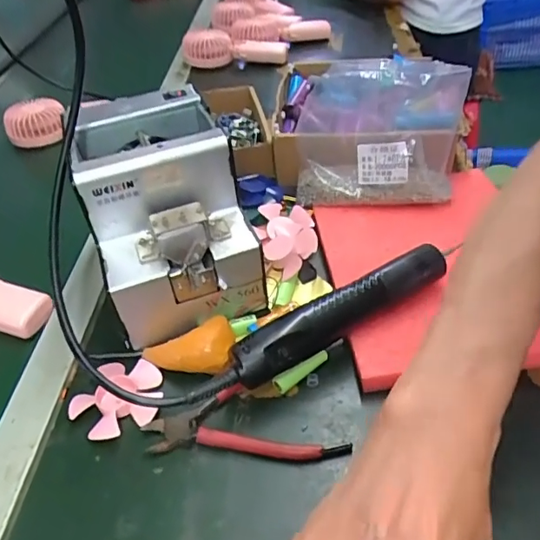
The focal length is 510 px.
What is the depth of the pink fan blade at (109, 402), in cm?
40.9
